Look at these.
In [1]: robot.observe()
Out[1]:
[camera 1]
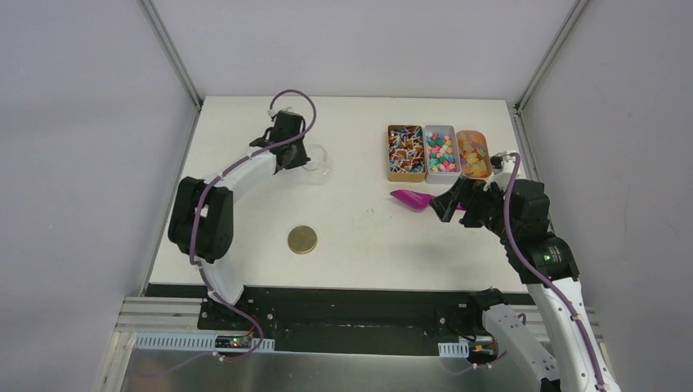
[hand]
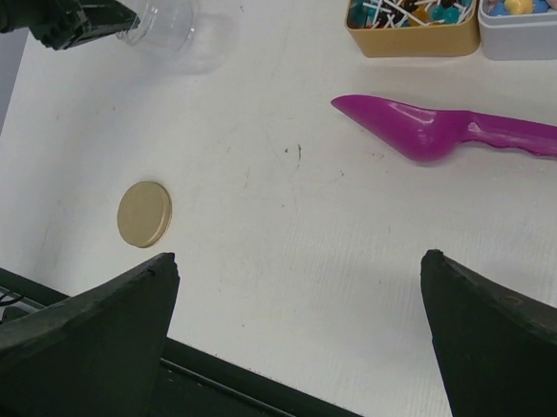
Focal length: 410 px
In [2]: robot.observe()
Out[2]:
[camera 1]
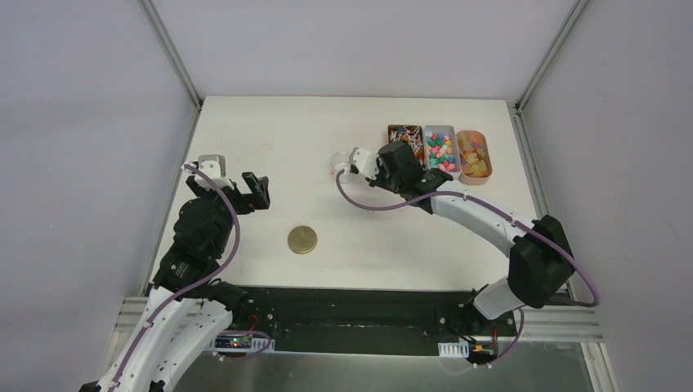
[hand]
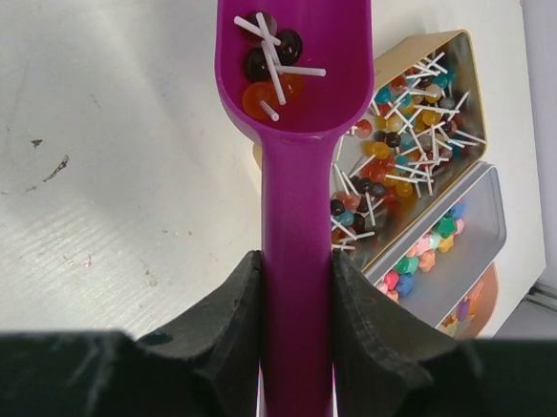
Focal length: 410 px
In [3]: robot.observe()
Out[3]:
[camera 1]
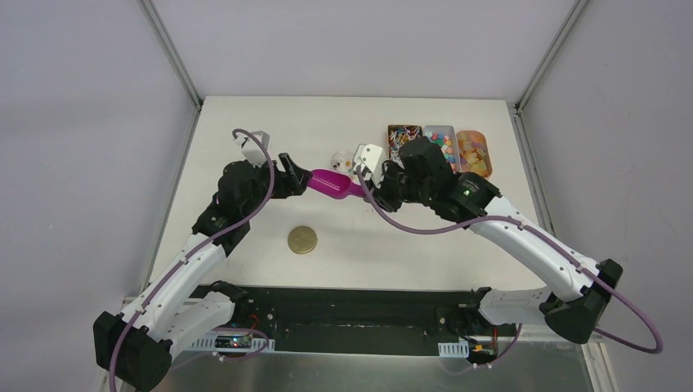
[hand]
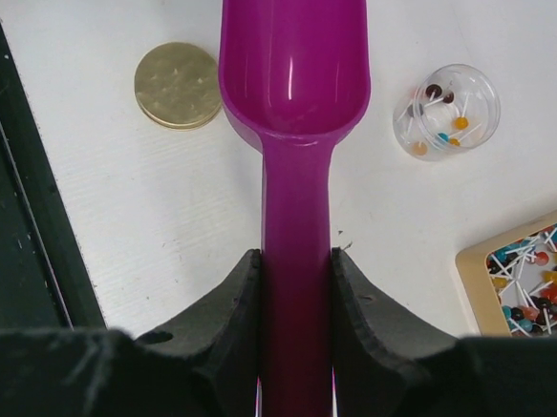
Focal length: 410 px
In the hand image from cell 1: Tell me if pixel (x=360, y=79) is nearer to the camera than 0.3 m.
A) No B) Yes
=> A
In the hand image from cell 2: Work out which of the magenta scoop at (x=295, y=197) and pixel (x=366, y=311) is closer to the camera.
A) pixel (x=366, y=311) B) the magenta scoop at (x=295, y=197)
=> A
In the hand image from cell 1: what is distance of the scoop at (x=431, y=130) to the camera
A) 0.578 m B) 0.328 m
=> B
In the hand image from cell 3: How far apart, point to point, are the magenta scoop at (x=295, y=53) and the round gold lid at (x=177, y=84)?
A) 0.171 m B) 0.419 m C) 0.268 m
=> C
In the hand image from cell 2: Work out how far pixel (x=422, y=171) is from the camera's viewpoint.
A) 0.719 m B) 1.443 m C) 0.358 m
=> C
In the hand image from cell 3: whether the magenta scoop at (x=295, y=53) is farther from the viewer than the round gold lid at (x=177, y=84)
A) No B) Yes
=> A
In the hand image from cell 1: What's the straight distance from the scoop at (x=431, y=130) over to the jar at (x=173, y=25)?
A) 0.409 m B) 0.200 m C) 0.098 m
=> A
